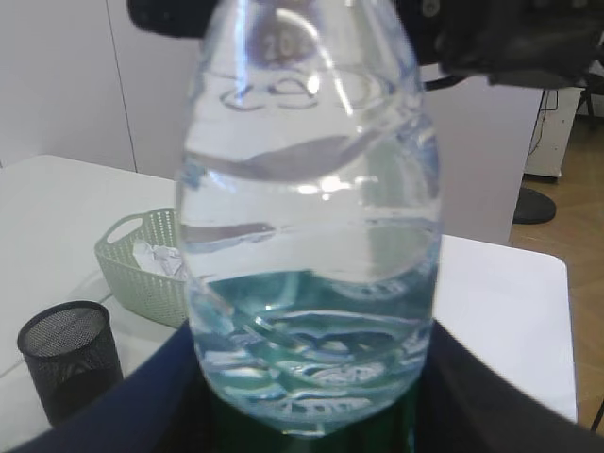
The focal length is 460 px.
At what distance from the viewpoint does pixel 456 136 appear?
1.54 m

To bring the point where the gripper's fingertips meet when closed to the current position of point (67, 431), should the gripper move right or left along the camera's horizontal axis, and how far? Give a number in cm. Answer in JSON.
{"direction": "left", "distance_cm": 3.6}

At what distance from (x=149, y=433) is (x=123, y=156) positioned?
1.42m

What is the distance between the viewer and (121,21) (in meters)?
1.23

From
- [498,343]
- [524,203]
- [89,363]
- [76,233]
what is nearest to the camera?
[89,363]

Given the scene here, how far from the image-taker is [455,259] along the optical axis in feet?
2.42

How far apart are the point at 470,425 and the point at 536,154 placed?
3057 millimetres

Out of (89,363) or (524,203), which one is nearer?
(89,363)

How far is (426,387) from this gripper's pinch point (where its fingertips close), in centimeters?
3.6

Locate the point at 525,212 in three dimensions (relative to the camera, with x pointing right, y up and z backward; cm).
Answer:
(111.2, -1.0, -233.9)

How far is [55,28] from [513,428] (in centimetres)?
127.2

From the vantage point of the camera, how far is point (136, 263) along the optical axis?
1.929 feet

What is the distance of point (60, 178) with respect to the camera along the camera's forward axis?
1028 mm

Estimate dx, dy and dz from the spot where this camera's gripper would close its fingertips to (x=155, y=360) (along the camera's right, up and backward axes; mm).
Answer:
(-30, 3, 31)

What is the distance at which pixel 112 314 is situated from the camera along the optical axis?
0.63m

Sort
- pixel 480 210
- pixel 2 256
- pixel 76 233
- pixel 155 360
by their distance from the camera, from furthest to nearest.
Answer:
1. pixel 480 210
2. pixel 76 233
3. pixel 2 256
4. pixel 155 360

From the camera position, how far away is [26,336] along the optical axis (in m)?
0.45

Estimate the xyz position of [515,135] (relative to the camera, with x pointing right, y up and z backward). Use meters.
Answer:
(0.693, 0.246, -1.523)

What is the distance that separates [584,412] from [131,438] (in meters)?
1.60

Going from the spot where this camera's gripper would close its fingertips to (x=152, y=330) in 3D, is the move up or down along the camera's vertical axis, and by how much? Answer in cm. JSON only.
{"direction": "down", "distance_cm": 12.2}

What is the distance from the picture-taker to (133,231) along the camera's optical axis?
66.8 centimetres

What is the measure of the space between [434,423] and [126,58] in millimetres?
1376

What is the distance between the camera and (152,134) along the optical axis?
145.3 centimetres

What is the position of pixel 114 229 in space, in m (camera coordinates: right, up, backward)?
(-0.261, -0.026, -0.646)

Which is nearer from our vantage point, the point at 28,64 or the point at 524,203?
the point at 28,64

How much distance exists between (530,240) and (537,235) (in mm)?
70

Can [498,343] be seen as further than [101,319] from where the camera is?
Yes
